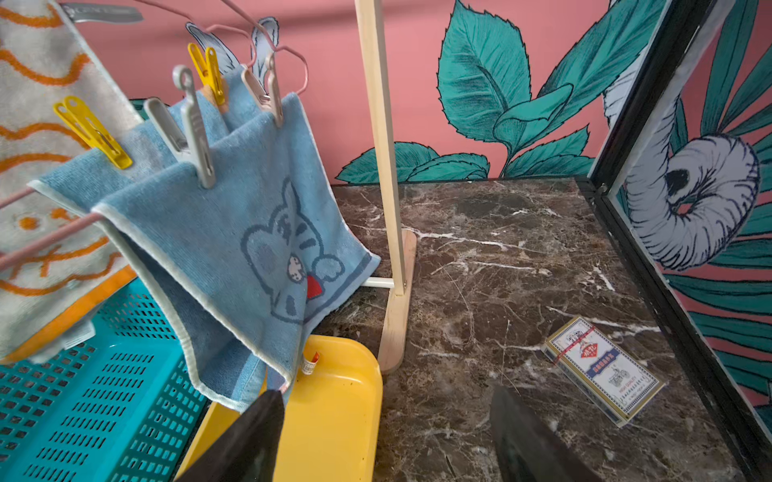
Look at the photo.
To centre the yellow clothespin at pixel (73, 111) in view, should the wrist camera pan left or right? Left
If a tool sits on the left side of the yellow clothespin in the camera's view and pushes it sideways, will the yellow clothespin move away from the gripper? No
